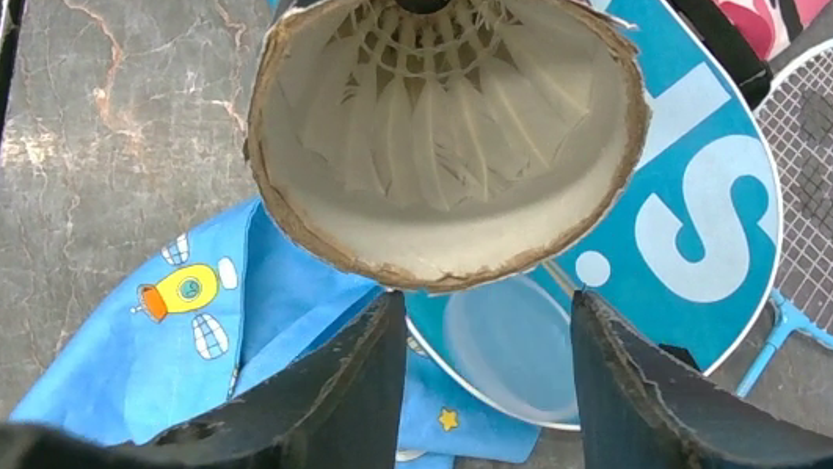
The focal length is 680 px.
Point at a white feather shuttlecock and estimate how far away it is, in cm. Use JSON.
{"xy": [446, 137], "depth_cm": 13.5}
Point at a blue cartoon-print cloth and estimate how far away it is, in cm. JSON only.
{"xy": [232, 303], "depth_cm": 32.1}
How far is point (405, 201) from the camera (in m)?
0.132
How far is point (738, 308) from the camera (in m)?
0.390
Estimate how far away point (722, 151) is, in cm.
40.2
